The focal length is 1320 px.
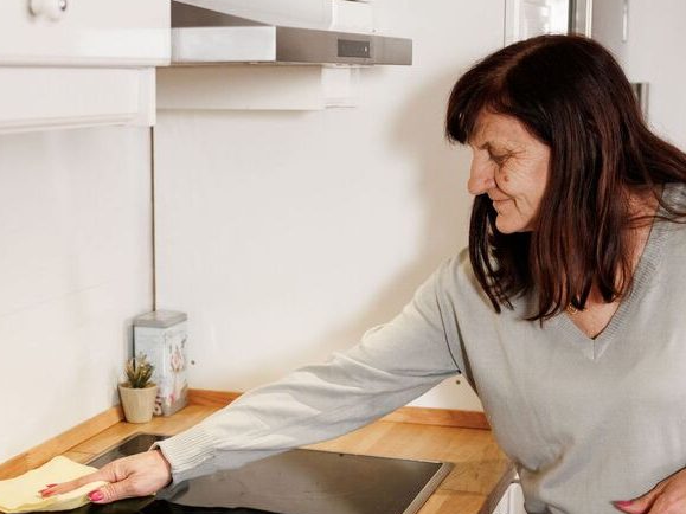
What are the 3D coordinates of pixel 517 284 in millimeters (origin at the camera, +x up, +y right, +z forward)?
(-38, 235, 1821)

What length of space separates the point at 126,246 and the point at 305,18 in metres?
0.56

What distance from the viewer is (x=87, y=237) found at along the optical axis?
2238mm

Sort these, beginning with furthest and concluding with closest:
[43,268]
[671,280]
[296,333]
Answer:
[296,333], [43,268], [671,280]

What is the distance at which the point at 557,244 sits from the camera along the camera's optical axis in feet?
5.62

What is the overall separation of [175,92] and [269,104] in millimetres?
191

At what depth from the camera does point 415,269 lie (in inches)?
95.0

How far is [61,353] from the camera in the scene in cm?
216

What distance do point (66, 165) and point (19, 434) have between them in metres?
0.45

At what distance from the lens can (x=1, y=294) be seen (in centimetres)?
195

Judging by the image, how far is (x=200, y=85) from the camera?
2.37 meters

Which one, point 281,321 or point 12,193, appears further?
point 281,321

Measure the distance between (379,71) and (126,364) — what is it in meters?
0.71

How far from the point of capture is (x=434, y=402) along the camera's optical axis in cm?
245

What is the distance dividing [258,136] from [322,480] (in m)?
0.69

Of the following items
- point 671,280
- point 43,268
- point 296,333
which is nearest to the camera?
point 671,280

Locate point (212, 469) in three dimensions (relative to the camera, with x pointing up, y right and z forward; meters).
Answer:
(-0.31, -0.19, 1.91)

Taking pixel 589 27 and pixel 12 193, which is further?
pixel 589 27

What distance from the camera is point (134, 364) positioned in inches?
93.8

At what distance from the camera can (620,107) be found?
5.66 ft

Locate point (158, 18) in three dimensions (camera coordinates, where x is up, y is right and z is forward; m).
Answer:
(0.28, -0.22, 1.55)

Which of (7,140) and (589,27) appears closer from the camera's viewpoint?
(7,140)

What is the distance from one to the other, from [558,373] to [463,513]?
0.29 metres
